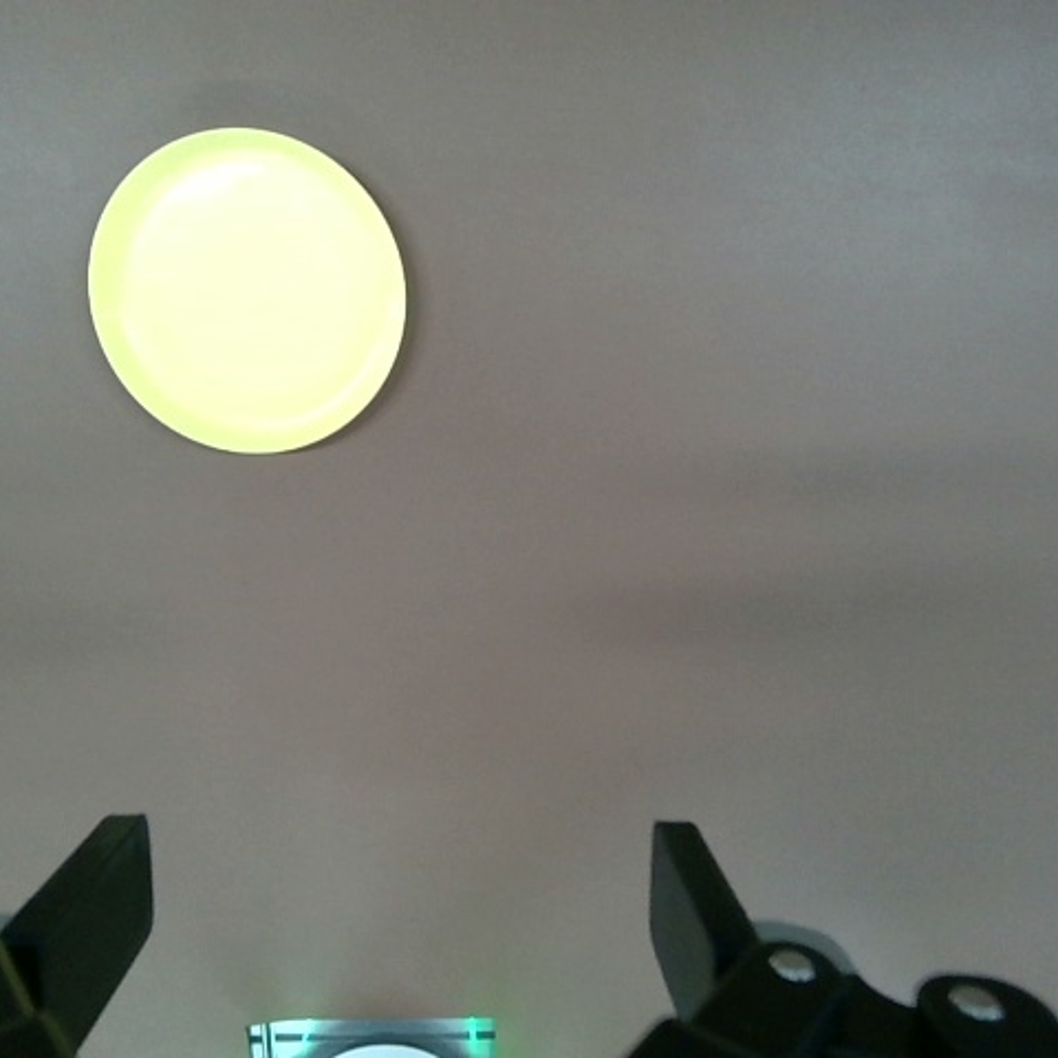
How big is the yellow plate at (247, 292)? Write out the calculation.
Actual span ≈ 18.6 cm
Edge pixels: (247, 128), (247, 452)
Span in the image = 452 − 128 = 324 px
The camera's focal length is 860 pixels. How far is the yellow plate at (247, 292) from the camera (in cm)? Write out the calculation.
Distance from the camera = focal length × actual span ÷ span in the image = 860 × 18.6 ÷ 324 = 49.4 cm
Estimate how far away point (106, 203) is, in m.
0.497
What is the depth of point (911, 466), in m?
0.553
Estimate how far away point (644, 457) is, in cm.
54.7
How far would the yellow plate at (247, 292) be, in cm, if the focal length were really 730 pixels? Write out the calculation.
Distance from the camera = focal length × actual span ÷ span in the image = 730 × 18.6 ÷ 324 = 41.9 cm
